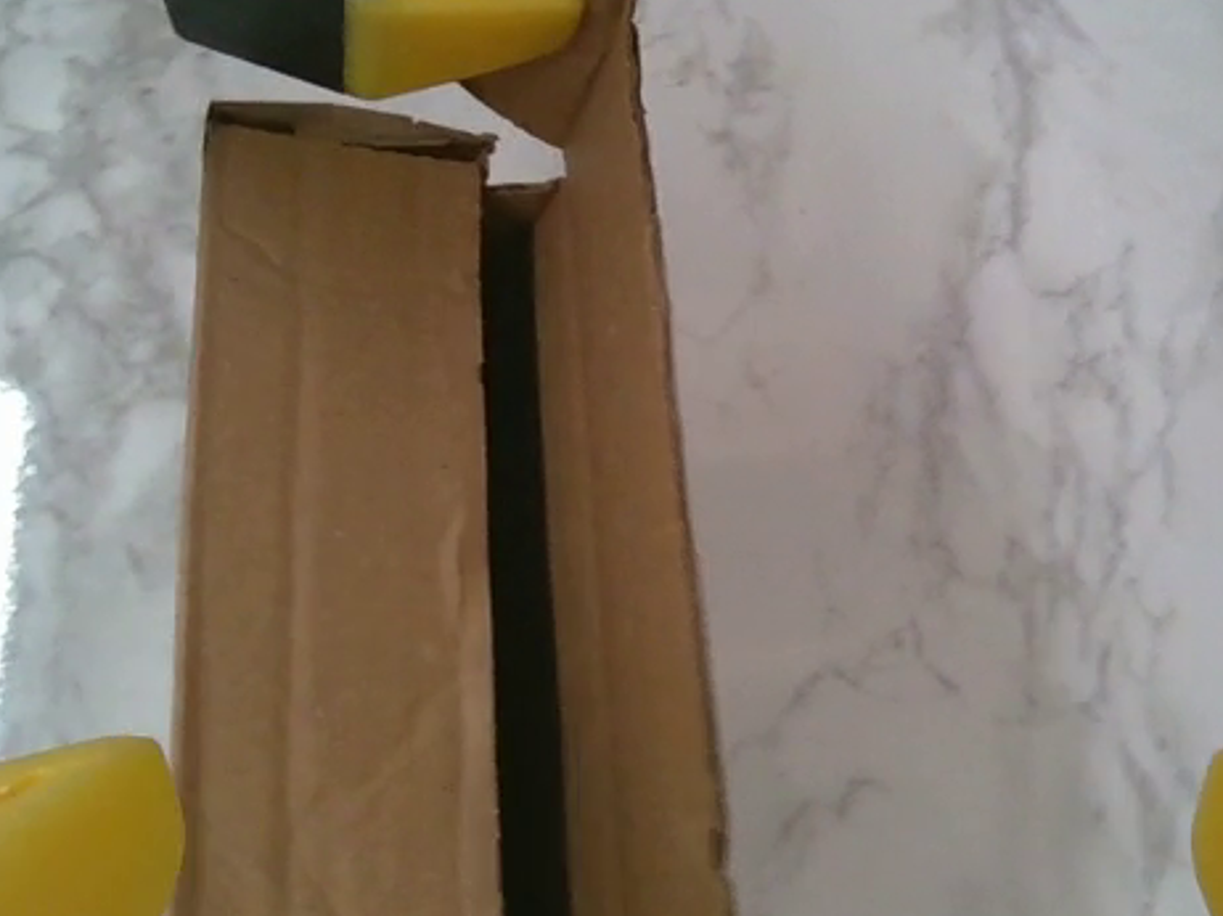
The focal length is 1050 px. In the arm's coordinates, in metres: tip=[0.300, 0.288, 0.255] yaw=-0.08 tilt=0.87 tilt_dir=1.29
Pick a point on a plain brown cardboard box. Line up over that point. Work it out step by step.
Plain brown cardboard box: at (369, 271)
Going straight down, the gripper lands at: (510, 833)
Gap right in the picture ≈ -0.039 m
Gap up in the picture ≈ 0.078 m
Picture right, in the arm's axes = (cos(yaw), sin(yaw)) = (cos(-0.08), sin(-0.08)) = (0.997, -0.080)
Picture up, in the arm's axes = (-sin(yaw), cos(yaw)) = (0.080, 0.997)
Move = gap right × picture right + gap up × picture up = -0.039 × (0.997, -0.080) + 0.078 × (0.080, 0.997) = (-0.033, 0.081) m
Target = tip + move = (0.300, 0.288) + (-0.033, 0.081) = (0.267, 0.369) m
Length of the move = √((-0.033)² + 0.081²) = 0.087 m
Lined up before the move (within 0.02 m)? 0.087 ≥ 0.02, so no
